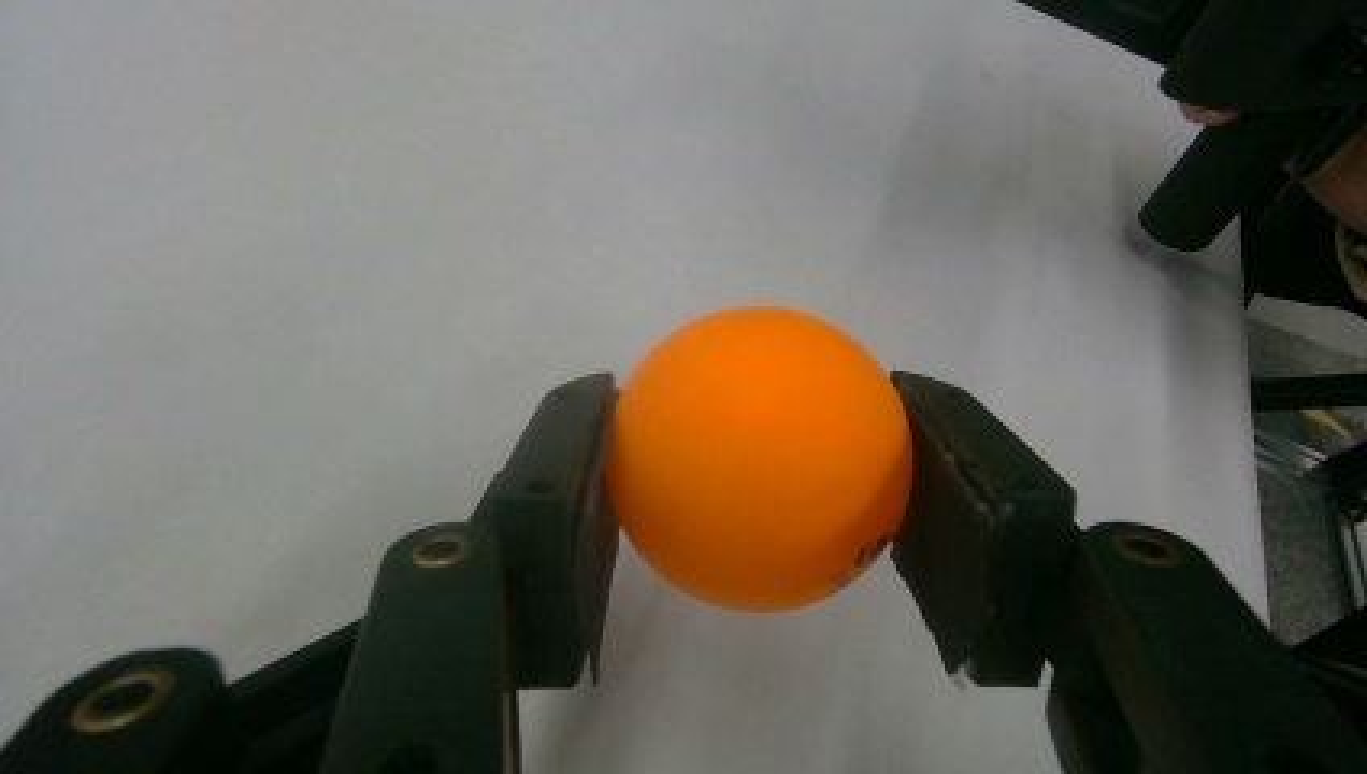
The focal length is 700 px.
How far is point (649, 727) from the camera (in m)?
0.13
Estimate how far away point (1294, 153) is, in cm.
19.5
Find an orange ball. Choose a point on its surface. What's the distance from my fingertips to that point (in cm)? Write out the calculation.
Where the fingertips would meet: pixel (743, 433), depth ≈ 11.4 cm
Orange ball: pixel (762, 436), depth ≈ 7.1 cm
Ahead = object depth - fingertip depth = 7.1 - 11.4 = -4.3 cm
Right of the fingertips ≈ -0.2 cm
Down from the fingertips ≈ -0.2 cm
Straight-line distance = √(ahead² + right² + down²) = √((-4.3)² + (-0.2)² + (-0.2)²) = 4.3 cm
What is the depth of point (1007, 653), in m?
0.07
